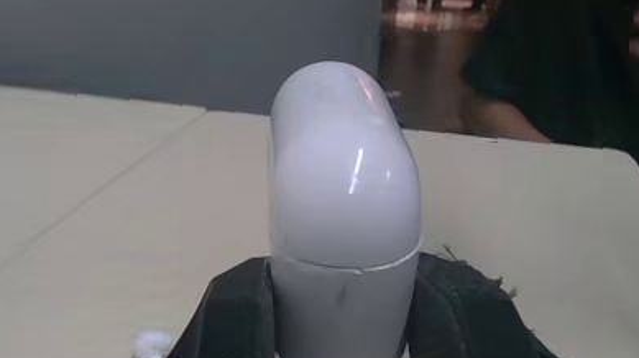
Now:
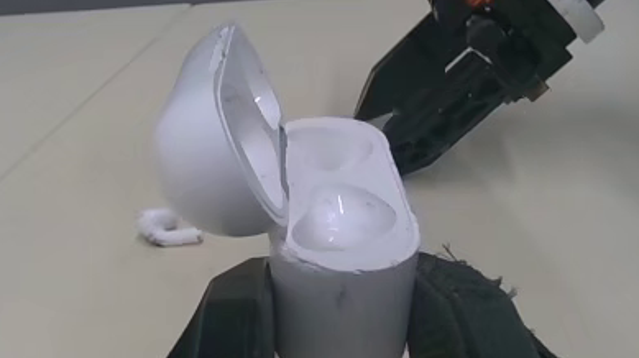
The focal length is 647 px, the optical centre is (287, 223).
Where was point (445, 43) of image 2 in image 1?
moved
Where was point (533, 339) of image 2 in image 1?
on the gripper
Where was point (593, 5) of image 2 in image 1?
moved
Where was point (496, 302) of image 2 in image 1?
on the gripper
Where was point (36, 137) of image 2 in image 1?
[37, 223]
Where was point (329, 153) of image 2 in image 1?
moved
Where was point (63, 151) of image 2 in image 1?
[62, 243]
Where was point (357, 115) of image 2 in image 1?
hidden
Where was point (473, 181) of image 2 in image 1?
hidden
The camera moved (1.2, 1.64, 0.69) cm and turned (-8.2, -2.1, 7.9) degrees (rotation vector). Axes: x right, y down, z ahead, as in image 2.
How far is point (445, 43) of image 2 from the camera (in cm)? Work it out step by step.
In image 1: it moved, so can't triangulate
Depth by eye ≈ 25.7 cm
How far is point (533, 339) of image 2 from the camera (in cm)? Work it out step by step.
In image 1: it moves with the camera, so can't triangulate
Depth by eye ≈ 7.1 cm
